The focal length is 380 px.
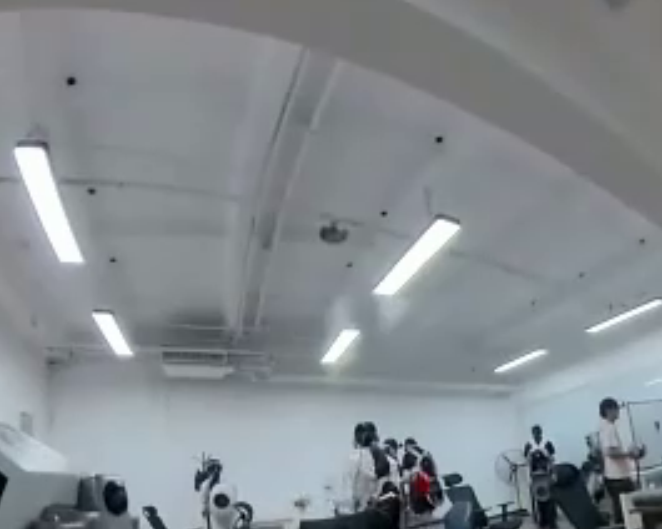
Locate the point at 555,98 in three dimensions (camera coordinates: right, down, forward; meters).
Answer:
(0.602, -0.549, 1.038)

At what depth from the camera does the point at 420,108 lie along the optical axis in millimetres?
2783

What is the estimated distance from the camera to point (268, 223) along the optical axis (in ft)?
12.010

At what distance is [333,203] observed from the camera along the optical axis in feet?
11.769

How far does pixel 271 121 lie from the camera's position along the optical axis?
2.768 metres

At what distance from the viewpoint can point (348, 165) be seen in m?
3.260

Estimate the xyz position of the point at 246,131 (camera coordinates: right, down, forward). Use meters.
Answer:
(-0.594, -0.898, 2.850)

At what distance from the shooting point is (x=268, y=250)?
3956 mm

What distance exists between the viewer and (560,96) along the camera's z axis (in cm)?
102.6

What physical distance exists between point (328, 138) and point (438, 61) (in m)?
2.086

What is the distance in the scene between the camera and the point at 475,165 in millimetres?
3052

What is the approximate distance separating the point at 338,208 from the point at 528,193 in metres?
1.650

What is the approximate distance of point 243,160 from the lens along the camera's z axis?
305.0 cm

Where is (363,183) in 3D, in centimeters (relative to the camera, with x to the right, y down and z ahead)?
(24.6, -67.3, 338.3)
